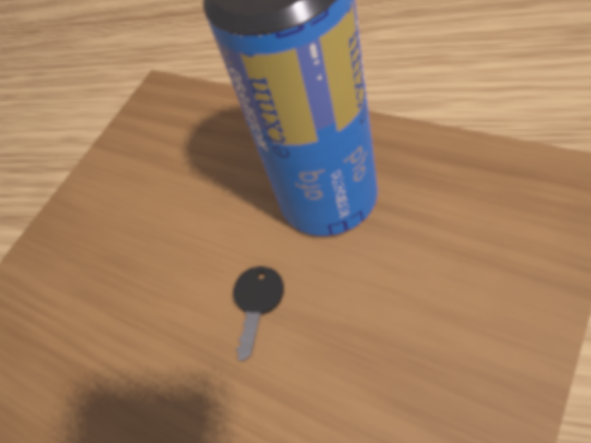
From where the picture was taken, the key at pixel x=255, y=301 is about 26 centimeters away.
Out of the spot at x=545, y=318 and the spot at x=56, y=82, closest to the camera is the spot at x=545, y=318.
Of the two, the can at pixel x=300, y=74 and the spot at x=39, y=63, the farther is the spot at x=39, y=63.
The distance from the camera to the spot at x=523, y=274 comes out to 25 centimeters.
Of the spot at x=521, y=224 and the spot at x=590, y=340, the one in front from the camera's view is the spot at x=590, y=340.
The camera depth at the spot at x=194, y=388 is 25 centimeters.
